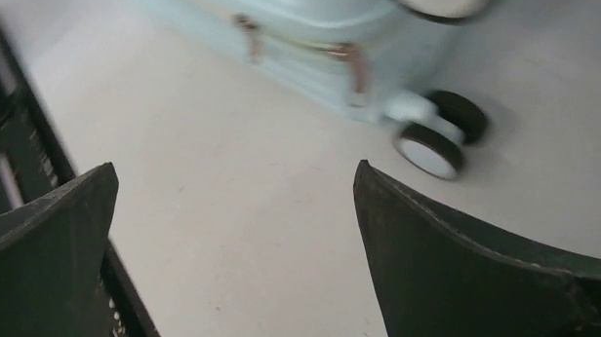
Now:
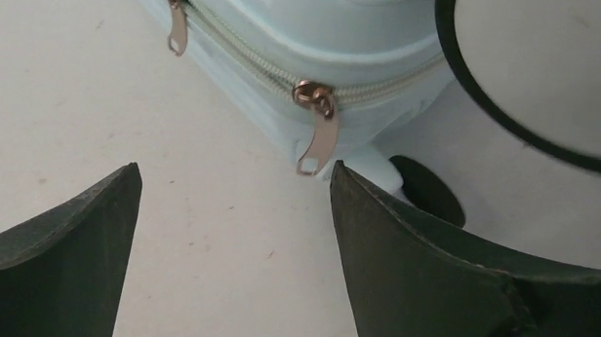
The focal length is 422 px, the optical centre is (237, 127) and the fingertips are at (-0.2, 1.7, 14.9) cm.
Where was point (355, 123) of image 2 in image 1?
[379, 64]
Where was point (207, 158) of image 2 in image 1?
[291, 140]
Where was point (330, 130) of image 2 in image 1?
[364, 72]
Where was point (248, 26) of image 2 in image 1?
[294, 24]
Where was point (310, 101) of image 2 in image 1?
[346, 55]
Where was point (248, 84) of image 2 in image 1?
[305, 64]
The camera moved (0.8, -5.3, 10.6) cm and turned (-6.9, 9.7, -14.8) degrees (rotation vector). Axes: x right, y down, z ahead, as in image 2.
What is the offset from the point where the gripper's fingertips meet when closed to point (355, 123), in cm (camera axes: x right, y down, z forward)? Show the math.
In image 1: (379, 64)
Lens distortion: small
Without the rotation = (379, 64) rotated by (6.9, -9.7, 14.8) degrees = (323, 44)
Disparity in y = 44 - 123 = -79 px
Pixels from centre = 44 - 127 = -83 px
Depth = (focal length · move down - pixels from centre · move ahead) / disparity = (422 · (-5.3) - (-83) · 10.6) / (-79) = (-2236.6 - (-879.8)) / (-79) = -1356.8 / (-79) = 17.2 cm
Right of the camera = (x - centre x) · depth / focal length = (355 - 237) · 17.2 / 422 = 4.8 cm
Down from the camera = (y - centre y) · depth / focal length = (123 - 127) · 17.2 / 422 = -0.2 cm
From the fingertips = (right, down, depth) - fingertips = (4.8, -0.2, 17.2) - (-0.2, 1.7, 14.9) = (5.0, -1.9, 2.3) cm
Between the fingers? no
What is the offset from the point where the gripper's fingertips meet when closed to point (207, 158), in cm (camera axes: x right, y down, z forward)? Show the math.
In image 1: (291, 140)
Lens distortion: small
Without the rotation = (291, 140) rotated by (6.9, -9.7, 14.8) degrees = (221, 94)
Disparity in y = 94 - 158 = -64 px
Pixels from centre = 94 - 127 = -33 px
Depth = (focal length · move down - pixels from centre · move ahead) / disparity = (422 · (-5.3) - (-33) · 10.6) / (-64) = (-2236.6 - (-349.8)) / (-64) = -1886.8 / (-64) = 29.5 cm
Right of the camera = (x - centre x) · depth / focal length = (207 - 237) · 29.5 / 422 = -2.1 cm
Down from the camera = (y - centre y) · depth / focal length = (158 - 127) · 29.5 / 422 = 2.2 cm
From the fingertips = (right, down, depth) - fingertips = (-2.1, 2.2, 29.5) - (-0.2, 1.7, 14.9) = (-1.9, 0.5, 14.6) cm
Between the fingers? no
